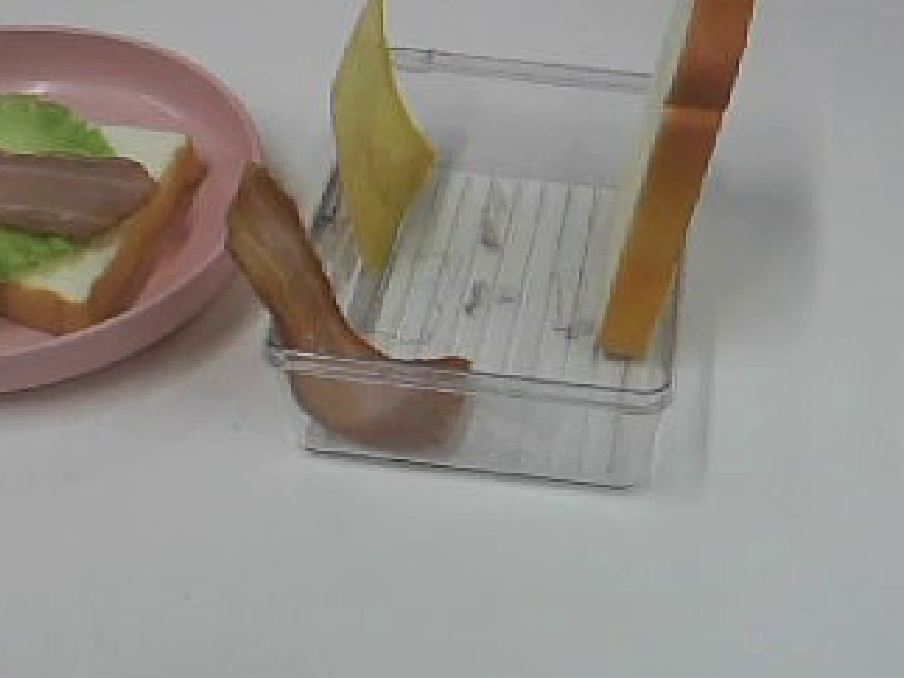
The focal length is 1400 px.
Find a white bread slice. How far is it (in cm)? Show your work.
Position in the image: (712, 23)
Opposite edges: (642, 130), (712, 151)
Size in pixels = √((712 - 642)² + (151 - 130)²) = 73 px
Physical size ≈ 2.4 cm
Distance from the camera = focal length × physical size / size in pixels = 1400 × 2.4 / 73 = 46.0 cm
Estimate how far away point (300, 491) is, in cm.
47.2
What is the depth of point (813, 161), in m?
0.610
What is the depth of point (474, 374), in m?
0.445
